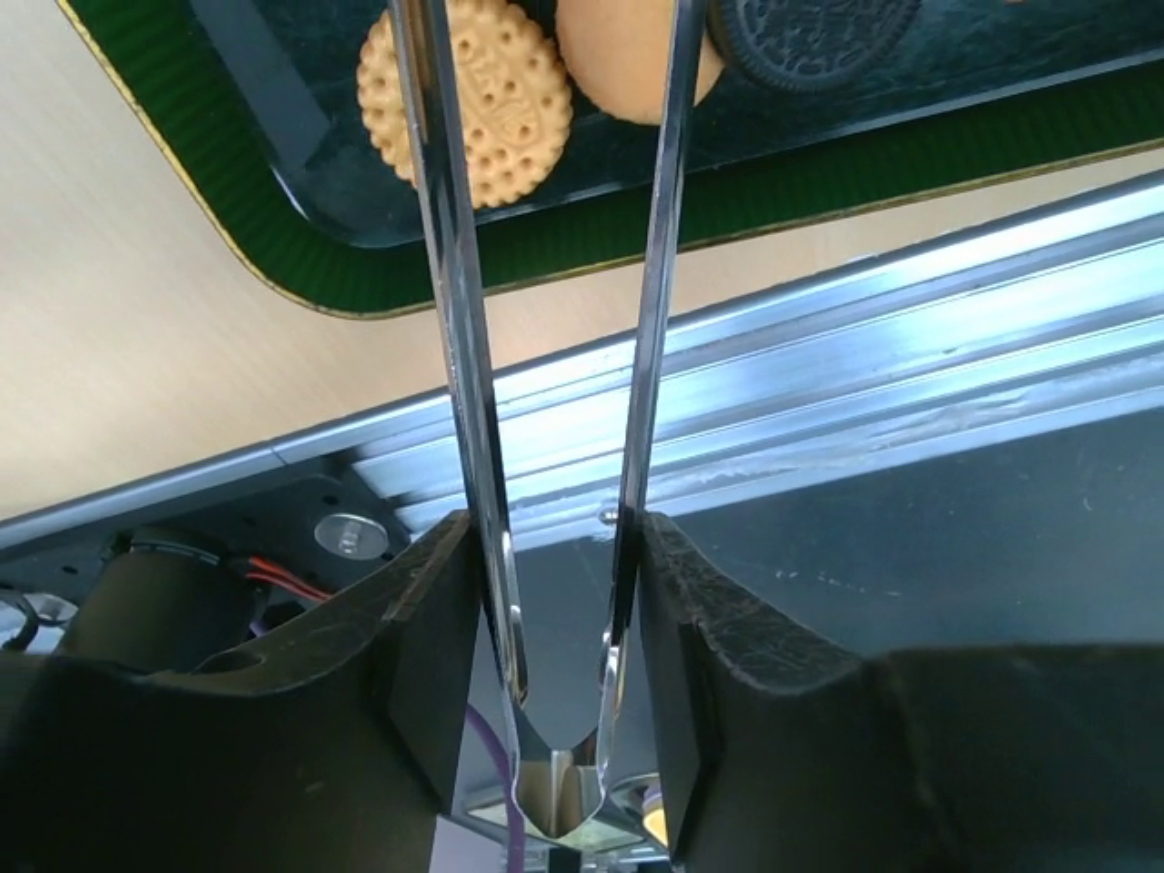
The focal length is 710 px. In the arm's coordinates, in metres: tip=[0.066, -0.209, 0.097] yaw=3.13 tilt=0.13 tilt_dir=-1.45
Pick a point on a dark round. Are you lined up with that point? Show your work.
Dark round: pixel (790, 44)
Spot straight below the gripper: (571, 296)
Gap right in the image ≈ 0.045 m
Gap up in the image ≈ 0.077 m
Image right, in the arm's axes = (cos(yaw), sin(yaw)) = (cos(3.13), sin(3.13)) = (-1.000, 0.012)
Image up, in the arm's axes = (-sin(yaw), cos(yaw)) = (-0.012, -1.000)
Move = gap right × image right + gap up × image up = 0.045 × (-1.000, 0.012) + 0.077 × (-0.012, -1.000) = (-0.046, -0.076) m
New position = tip + move = (0.066, -0.209) + (-0.046, -0.076) = (0.020, -0.285) m
Distance to move = √((-0.046)² + (-0.076)²) = 0.089 m
Lined up (within 0.02 m)? 0.089 ≥ 0.02, so no
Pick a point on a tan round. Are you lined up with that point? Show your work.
Tan round: pixel (511, 77)
Spot straight below the gripper: (571, 296)
Gap right in the image ≈ -0.011 m
Gap up in the image ≈ 0.068 m
Image right, in the arm's axes = (cos(yaw), sin(yaw)) = (cos(3.13), sin(3.13)) = (-1.000, 0.012)
Image up, in the arm's axes = (-sin(yaw), cos(yaw)) = (-0.012, -1.000)
Move = gap right × image right + gap up × image up = -0.011 × (-1.000, 0.012) + 0.068 × (-0.012, -1.000) = (0.010, -0.068) m
New position = tip + move = (0.066, -0.209) + (0.010, -0.068) = (0.076, -0.277) m
Distance to move = √(0.010² + (-0.068)²) = 0.069 m
Lined up (within 0.02 m)? 0.069 ≥ 0.02, so no
